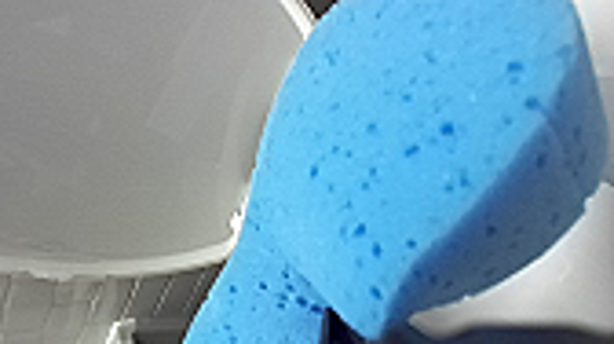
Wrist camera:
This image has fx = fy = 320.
Distance from the surface at 45,31 to the surface at 180,312 (cm)? Number only.
85

Please determine whether the surface at 45,31 is closer to the camera than the surface at 199,294. Reply YES or NO.
YES

Depth reading at the surface at 129,192 (cm)? Number only.
34

Tell me: the surface at 213,78 or the surface at 180,312, which is nearer the camera?
surface at 213,78

Q: distance between the surface at 213,78 and the surface at 199,294 (cm)? Number only.
77

How far is the surface at 118,129 from me, looking through this camera (cm)? Number only.
32

Any idea how far the surface at 96,49 is from the surface at 129,192 (cm)? Number only.
14

I want to know how far the surface at 96,49 is from the camera. In cm, please. Number only.
29

